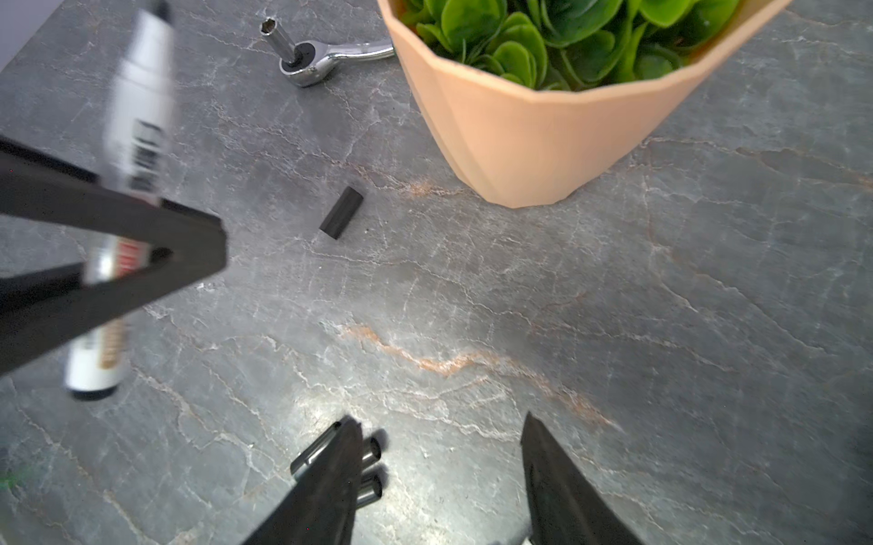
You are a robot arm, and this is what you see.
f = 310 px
Question: Pick the one closer to the gripper's fingertips: the peach pot seen at [519, 141] or the lone pen cap seen at [341, 213]?
Answer: The peach pot.

Question: is the polished metal ratchet wrench seen at [307, 64] left of my fingertips? Yes or no?
Answer: Yes.

Question: Which way, up or down in the image, would the lone pen cap seen at [341, 213] have to slide to end up at the polished metal ratchet wrench seen at [307, 64]?
Answer: Up.

Question: The polished metal ratchet wrench seen at [307, 64] doesn't move, so does the peach pot seen at [519, 141] have to travel farther from the camera or closer to the camera to get to it?
Answer: Farther.

